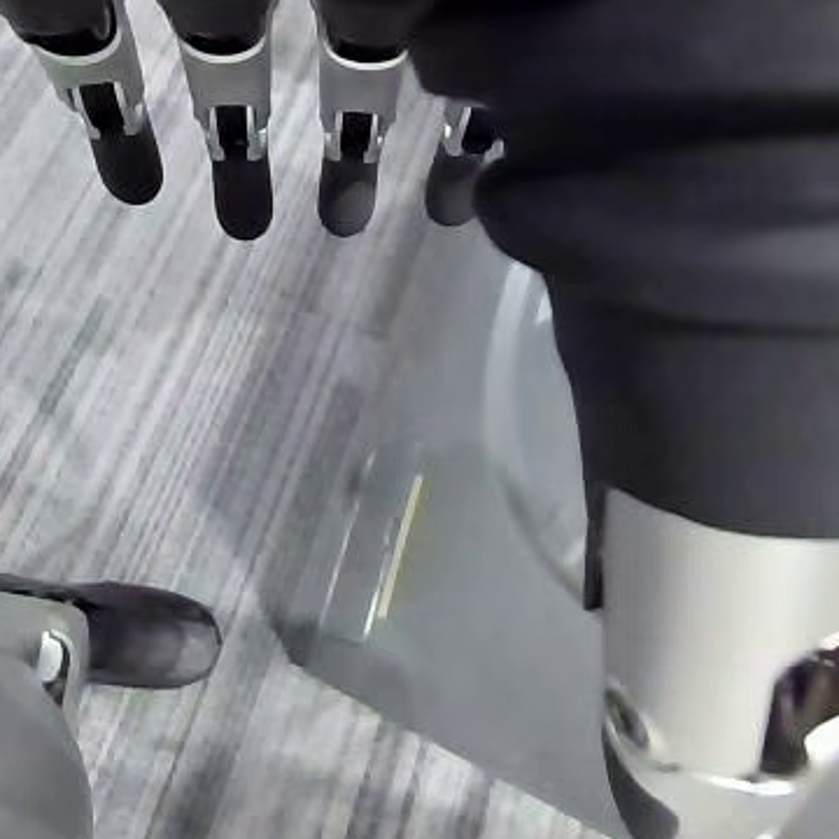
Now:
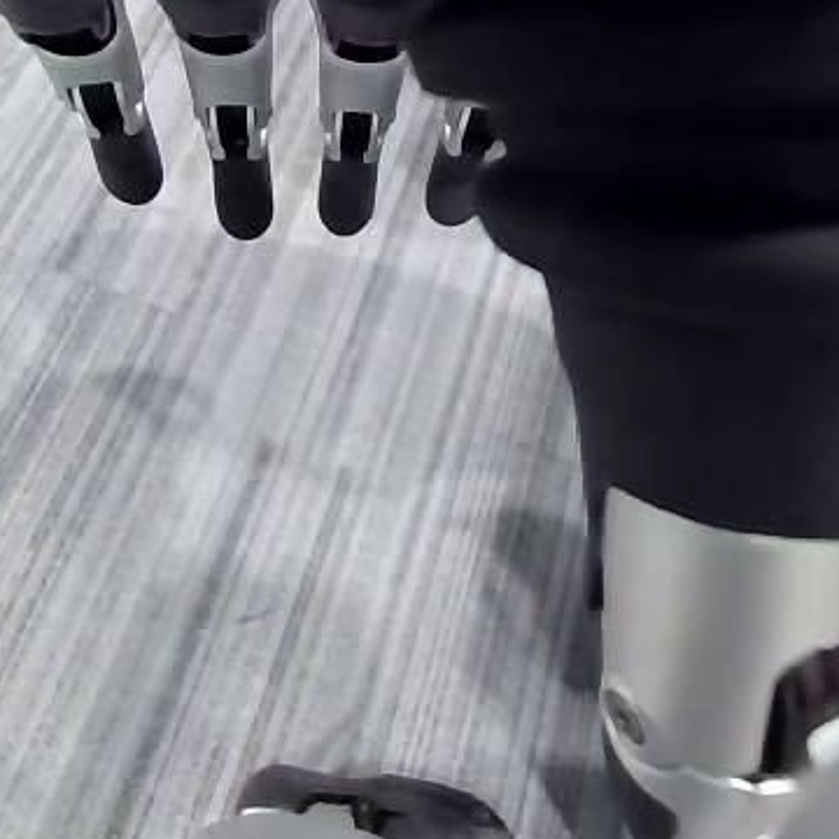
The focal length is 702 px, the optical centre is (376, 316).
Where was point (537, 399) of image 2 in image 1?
[308, 253]
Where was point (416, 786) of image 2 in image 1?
[133, 590]
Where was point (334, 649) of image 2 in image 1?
[67, 467]
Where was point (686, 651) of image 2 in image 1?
on the gripper
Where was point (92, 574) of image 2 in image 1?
out of view
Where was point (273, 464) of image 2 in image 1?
[21, 289]
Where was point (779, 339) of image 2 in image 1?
on the gripper
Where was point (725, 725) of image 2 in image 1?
on the gripper
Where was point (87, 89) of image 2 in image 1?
on the gripper
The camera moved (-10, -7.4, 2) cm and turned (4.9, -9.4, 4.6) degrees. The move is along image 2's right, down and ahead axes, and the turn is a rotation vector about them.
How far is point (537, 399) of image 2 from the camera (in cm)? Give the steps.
Match in image 1: (308, 253)
Lens distortion: small
Without the rotation = (308, 253) rotated by (-4.9, 9.4, -4.6) degrees = (421, 314)
Disparity in x = 421 − 537 = -116 px
Pixels from centre = 421 − 376 = 45 px
Depth = (focal length × move right − pixels from centre × move ahead) ÷ disparity = (702 × (-10) − 45 × 2) ÷ (-116) = (-7020 − 90) ÷ (-116) = -7110 ÷ (-116) = 61.3 cm
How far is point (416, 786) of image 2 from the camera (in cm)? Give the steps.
Match in image 1: (133, 590)
Lens distortion: small
Without the rotation = (133, 590) rotated by (-4.9, 9.4, -4.6) degrees = (274, 663)
Disparity in x = 274 − 416 = -142 px
Pixels from centre = 274 − 376 = -102 px
Depth = (focal length × move right − pixels from centre × move ahead) ÷ disparity = (702 × (-10) − (-102) × 2) ÷ (-142) = (-7020 − (-204)) ÷ (-142) = -6816 ÷ (-142) = 48.0 cm
